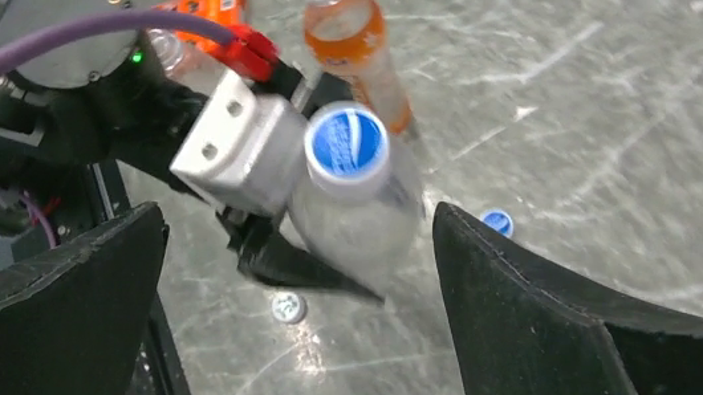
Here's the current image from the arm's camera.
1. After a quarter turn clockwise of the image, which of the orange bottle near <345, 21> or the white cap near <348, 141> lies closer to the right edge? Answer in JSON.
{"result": "the orange bottle"}
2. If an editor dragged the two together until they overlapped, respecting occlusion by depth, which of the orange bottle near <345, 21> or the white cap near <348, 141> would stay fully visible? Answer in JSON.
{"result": "the white cap"}
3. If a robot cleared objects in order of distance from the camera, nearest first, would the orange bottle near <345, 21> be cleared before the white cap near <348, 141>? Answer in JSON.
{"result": "no"}
